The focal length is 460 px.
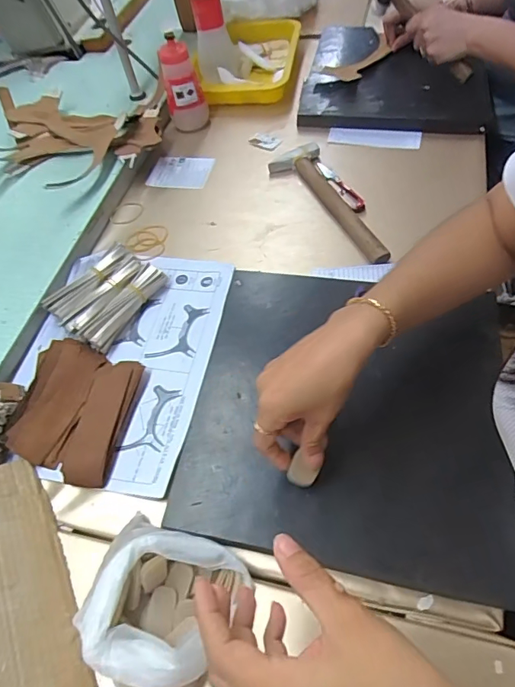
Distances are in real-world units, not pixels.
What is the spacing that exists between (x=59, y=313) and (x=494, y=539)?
0.510m

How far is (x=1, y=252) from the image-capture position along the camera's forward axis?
628mm

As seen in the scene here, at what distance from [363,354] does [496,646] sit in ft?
0.806

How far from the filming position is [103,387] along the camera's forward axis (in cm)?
50.8

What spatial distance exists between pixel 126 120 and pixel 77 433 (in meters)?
0.480

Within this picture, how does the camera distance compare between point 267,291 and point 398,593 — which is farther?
point 267,291

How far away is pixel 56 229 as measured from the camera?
0.635 m

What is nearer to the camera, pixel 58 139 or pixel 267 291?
pixel 267 291

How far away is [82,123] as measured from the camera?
0.740 metres

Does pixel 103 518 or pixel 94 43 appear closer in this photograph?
pixel 103 518

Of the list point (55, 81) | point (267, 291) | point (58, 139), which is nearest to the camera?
point (267, 291)

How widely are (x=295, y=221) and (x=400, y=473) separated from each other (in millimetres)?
365

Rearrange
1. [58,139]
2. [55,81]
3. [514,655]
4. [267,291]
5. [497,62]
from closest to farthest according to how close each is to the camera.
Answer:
1. [514,655]
2. [267,291]
3. [497,62]
4. [58,139]
5. [55,81]

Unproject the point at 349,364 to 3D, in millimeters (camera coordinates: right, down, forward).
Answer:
(71, 15, 353)

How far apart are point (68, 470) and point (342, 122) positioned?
0.636m

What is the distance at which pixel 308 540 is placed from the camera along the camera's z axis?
1.315 ft

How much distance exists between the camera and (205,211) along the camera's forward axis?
655 millimetres

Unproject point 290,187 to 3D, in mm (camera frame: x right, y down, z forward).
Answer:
(49, -232, 666)

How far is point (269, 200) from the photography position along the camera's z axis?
2.158ft

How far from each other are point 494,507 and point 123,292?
444 millimetres

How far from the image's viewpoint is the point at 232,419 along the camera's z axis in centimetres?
46.6

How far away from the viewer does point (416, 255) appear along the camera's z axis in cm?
38.8

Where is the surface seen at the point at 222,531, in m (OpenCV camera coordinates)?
(-0.031, 0.163, 0.412)
